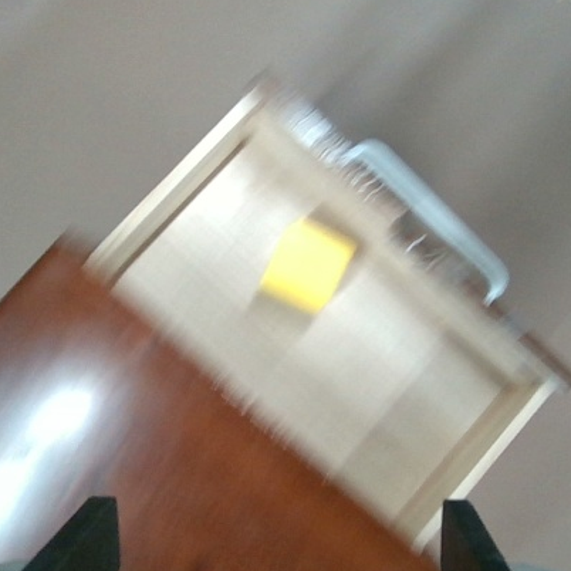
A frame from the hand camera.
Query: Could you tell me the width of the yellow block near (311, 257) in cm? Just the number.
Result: 5.4
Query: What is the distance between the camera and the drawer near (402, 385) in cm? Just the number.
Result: 46.8
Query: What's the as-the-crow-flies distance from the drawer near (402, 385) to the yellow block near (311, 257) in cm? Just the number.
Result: 14.0
